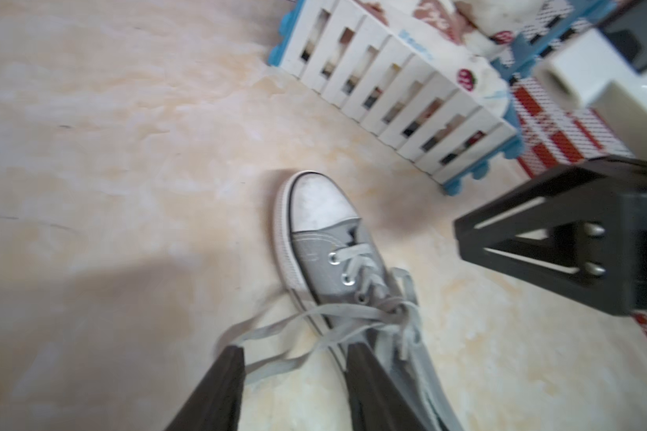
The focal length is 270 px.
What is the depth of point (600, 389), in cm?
30.9
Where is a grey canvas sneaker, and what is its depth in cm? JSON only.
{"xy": [356, 300], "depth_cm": 18.5}
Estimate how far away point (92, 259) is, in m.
0.165
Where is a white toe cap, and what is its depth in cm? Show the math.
Position in the image: (319, 204)
Edge pixels: (312, 172), (325, 227)
Apparent span = √((325 - 312)² + (227 - 172)²) = 57 px
Actual span ≈ 4.6 cm
Depth = focal length · actual span / apparent span = 270 · 4.6 / 57 = 21.8 cm
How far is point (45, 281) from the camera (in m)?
0.152
